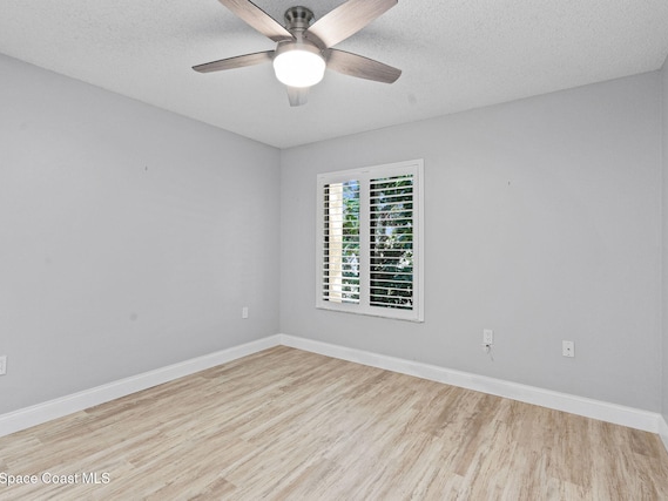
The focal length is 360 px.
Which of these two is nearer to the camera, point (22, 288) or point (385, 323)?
point (22, 288)

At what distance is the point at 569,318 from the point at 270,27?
2.84 metres

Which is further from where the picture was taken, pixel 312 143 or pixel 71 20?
pixel 312 143

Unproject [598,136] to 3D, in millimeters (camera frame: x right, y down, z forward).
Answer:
(1935, -835, 2669)

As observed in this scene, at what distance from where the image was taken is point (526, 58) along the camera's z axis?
2.34 meters

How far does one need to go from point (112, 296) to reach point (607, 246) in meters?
3.82

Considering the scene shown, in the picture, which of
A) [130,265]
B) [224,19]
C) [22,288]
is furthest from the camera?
[130,265]

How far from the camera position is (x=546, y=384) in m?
2.86

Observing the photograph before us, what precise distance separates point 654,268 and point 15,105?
4460 mm

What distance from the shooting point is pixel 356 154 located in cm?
393

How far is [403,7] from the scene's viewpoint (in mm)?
1835

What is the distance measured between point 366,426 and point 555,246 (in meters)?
1.98

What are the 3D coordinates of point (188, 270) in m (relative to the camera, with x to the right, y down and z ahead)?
(-1.42, 0.20, 3.46)

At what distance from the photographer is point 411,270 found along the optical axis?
3506 millimetres

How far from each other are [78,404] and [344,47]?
315 cm

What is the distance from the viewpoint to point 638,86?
2.54m

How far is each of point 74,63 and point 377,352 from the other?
3495mm

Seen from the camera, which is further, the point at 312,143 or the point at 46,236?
the point at 312,143

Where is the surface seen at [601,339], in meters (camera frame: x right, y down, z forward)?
(1.95, 0.65, 2.66)

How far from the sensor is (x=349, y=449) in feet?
7.21

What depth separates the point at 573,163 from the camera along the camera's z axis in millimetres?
2758

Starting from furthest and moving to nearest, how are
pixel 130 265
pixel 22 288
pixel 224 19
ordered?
pixel 130 265, pixel 22 288, pixel 224 19

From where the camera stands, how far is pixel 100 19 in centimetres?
193
